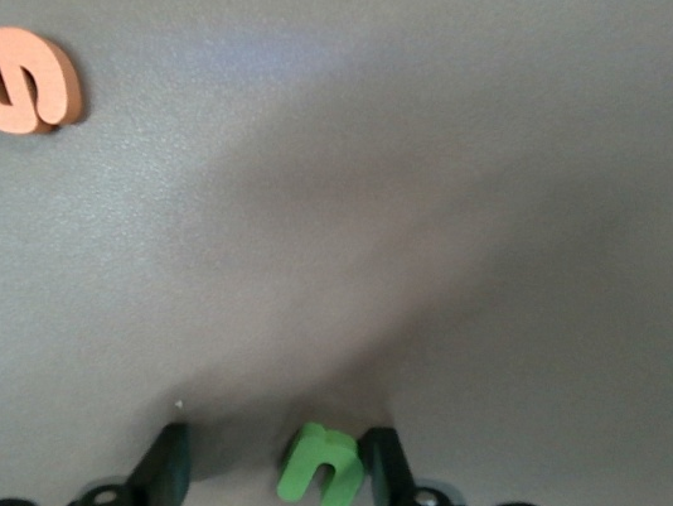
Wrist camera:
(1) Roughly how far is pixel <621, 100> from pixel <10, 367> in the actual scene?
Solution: 19.2 cm
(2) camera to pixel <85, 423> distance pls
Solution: 14.7 cm
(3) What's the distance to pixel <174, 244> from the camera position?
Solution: 13.8 cm
